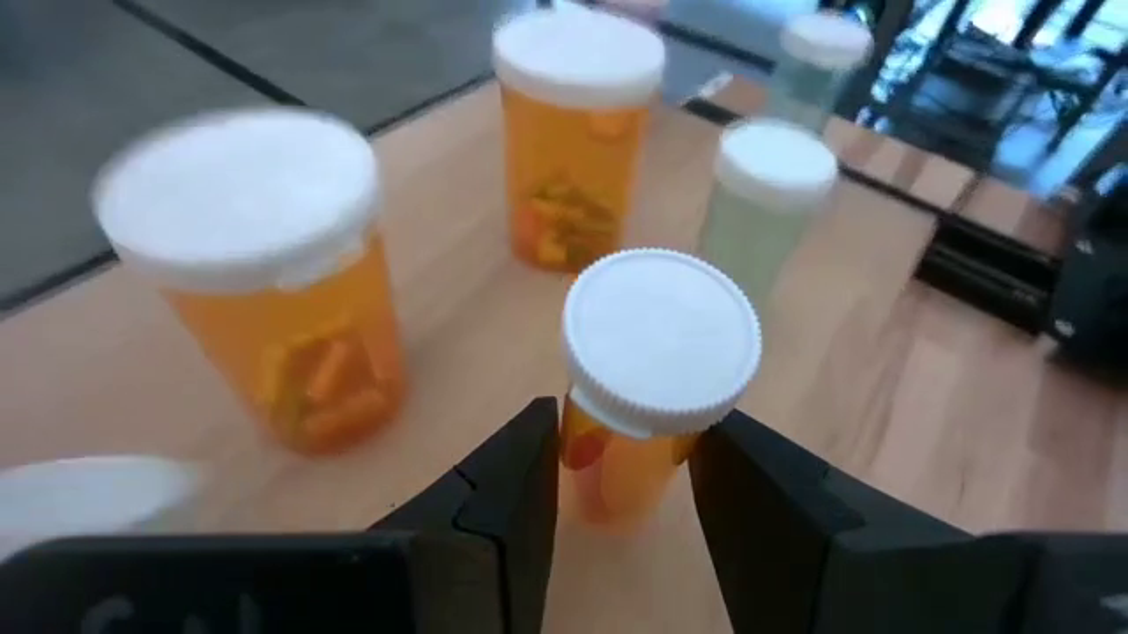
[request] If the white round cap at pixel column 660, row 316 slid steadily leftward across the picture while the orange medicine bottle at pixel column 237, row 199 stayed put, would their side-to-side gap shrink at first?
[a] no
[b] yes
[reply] b
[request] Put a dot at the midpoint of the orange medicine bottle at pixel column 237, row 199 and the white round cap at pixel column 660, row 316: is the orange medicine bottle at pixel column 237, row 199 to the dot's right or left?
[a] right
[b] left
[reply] b
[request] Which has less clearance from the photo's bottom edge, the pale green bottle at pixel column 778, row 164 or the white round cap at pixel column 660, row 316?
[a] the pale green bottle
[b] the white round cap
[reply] b
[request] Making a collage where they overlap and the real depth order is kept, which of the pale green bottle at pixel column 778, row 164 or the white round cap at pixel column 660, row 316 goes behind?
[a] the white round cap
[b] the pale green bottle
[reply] b
